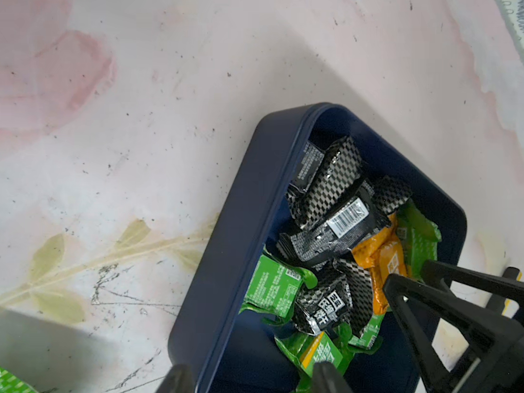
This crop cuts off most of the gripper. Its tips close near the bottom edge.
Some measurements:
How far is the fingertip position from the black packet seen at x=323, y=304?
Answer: 16.0 centimeters.
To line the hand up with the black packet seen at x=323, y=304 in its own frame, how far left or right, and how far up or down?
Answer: 5.4 centimeters to the right; 8.8 centimeters down.
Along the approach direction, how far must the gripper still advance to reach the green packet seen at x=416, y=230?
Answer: 15.6 centimeters.
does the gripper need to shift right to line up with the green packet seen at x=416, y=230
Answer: Yes.
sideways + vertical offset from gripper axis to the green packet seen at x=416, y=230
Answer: 13.1 centimeters to the right; 4.8 centimeters down.
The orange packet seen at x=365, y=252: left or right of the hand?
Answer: Right.
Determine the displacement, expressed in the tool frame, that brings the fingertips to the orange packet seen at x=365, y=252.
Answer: 8.6 centimeters to the right; 5.6 centimeters down; 14.0 centimeters forward.
